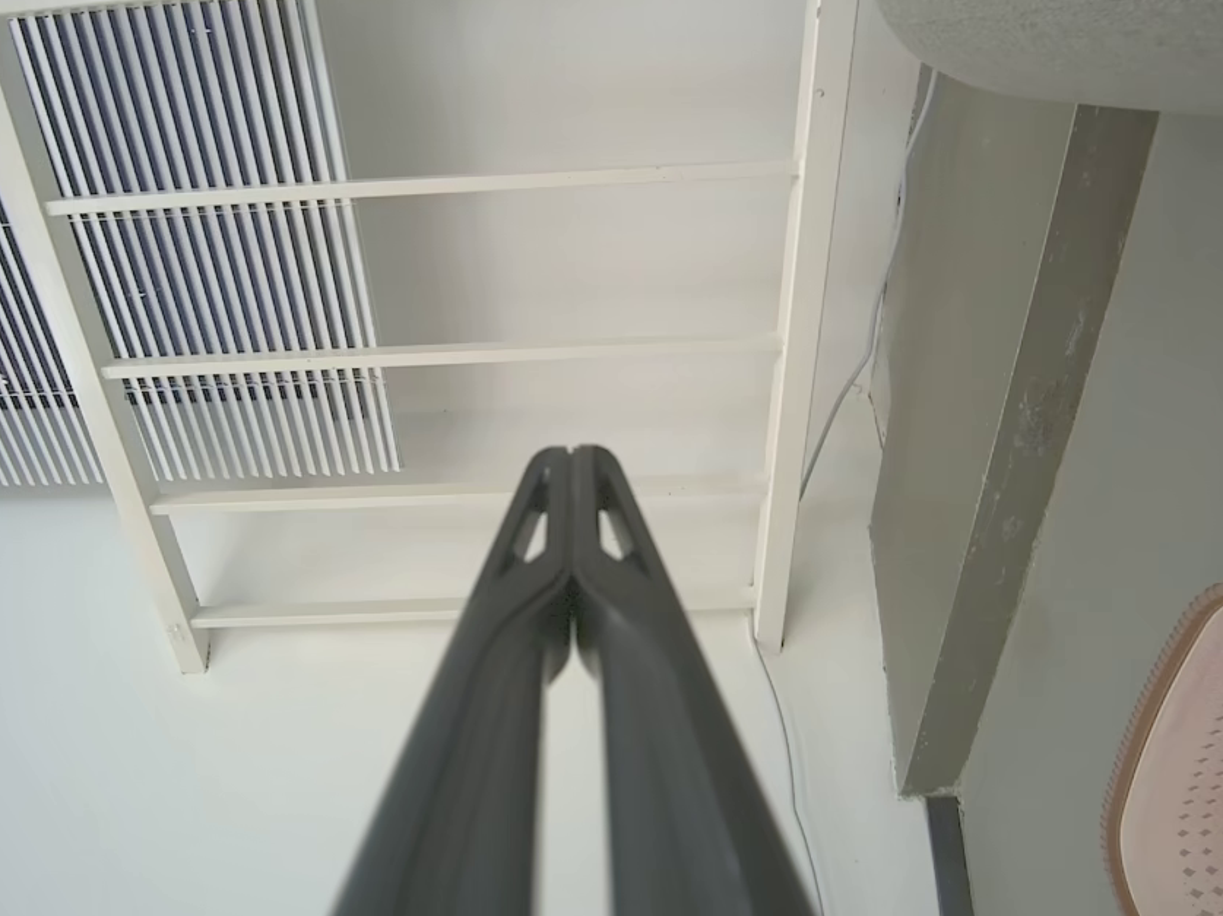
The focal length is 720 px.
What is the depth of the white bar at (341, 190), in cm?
77.7
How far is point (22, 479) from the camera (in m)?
1.14
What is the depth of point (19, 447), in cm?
110.1
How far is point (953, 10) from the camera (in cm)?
32.8
